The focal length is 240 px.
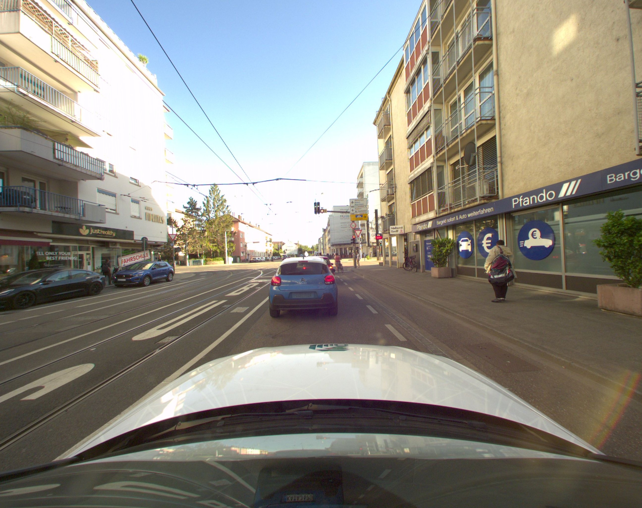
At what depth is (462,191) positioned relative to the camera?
9.53 meters

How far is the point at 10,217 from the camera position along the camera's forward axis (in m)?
11.8

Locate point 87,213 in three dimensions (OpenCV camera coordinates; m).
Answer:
(-14.16, -2.29, 14.26)

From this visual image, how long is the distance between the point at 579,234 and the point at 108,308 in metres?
13.8

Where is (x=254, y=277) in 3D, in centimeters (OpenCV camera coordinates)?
(-507, 176, 1725)

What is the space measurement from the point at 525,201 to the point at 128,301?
1378cm

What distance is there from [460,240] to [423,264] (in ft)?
13.0

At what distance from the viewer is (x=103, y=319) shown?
6.33 metres

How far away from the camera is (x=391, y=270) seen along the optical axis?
16.9 m

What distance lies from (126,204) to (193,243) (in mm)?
41185

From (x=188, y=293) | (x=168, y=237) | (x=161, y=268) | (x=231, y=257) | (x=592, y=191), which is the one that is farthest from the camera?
(x=231, y=257)

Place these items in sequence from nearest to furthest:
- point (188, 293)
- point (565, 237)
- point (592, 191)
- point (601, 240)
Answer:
point (601, 240), point (592, 191), point (565, 237), point (188, 293)

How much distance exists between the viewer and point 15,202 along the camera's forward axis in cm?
1115

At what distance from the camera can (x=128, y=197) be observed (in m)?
18.8

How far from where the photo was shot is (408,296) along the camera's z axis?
825cm

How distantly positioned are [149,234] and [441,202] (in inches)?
935

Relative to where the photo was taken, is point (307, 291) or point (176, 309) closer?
point (307, 291)

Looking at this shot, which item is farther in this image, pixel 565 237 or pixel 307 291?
pixel 565 237

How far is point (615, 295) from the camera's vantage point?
4.58 metres

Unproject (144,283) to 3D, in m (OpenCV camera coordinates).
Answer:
(-11.37, 1.90, 15.06)

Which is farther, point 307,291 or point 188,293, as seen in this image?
point 188,293

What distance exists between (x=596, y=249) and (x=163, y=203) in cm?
2916

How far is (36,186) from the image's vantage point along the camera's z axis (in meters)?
14.1
